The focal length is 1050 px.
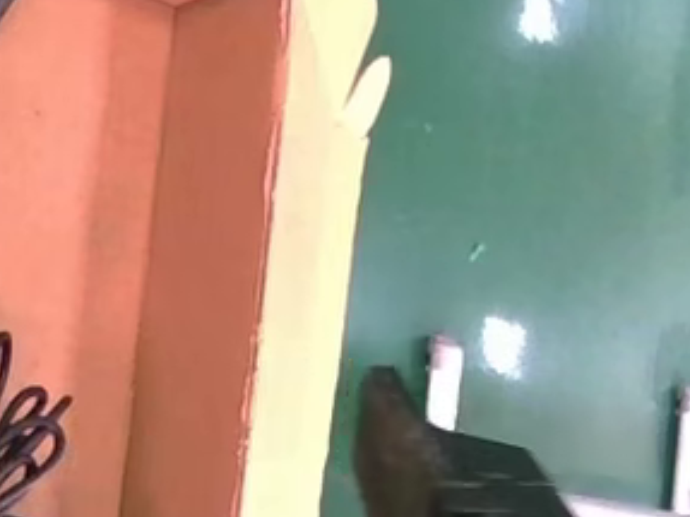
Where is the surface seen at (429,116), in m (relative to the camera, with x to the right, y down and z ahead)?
(0.101, -0.184, 1.466)

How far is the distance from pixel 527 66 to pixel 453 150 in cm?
20.1

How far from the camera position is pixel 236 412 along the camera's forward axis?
298mm

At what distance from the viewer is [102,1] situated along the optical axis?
12.37 inches

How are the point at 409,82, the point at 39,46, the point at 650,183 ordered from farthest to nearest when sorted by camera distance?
the point at 650,183
the point at 409,82
the point at 39,46

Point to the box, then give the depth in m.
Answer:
(212, 263), 0.308 m

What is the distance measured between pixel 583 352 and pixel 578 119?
362 millimetres

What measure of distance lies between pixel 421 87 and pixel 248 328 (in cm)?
118.0

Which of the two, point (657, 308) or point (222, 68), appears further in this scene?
point (657, 308)

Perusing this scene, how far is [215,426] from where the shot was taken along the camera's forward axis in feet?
0.993

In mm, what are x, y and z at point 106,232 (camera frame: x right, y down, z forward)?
(-72, -9, 315)

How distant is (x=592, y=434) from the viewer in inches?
71.52

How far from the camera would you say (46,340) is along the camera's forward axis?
0.298 meters

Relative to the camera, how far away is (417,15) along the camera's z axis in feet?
4.690

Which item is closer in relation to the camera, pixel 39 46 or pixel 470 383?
pixel 39 46

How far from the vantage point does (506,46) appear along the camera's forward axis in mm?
1580

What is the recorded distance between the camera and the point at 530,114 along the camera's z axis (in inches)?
64.45

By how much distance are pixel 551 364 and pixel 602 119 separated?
391 mm
